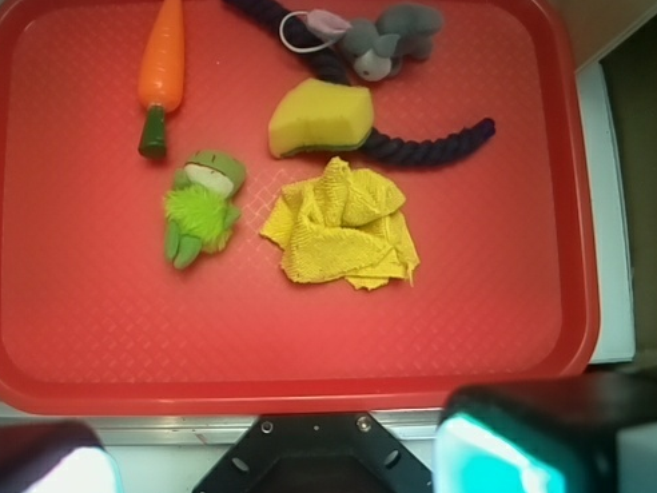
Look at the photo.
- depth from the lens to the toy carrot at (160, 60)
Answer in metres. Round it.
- 0.27 metres
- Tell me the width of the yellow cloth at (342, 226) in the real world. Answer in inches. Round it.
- 3 inches
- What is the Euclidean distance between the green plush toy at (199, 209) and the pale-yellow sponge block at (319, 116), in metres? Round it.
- 0.09 metres
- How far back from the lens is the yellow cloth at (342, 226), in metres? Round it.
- 0.27 metres
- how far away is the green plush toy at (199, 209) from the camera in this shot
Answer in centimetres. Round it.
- 25 centimetres
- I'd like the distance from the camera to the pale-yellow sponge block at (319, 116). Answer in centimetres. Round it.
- 25 centimetres
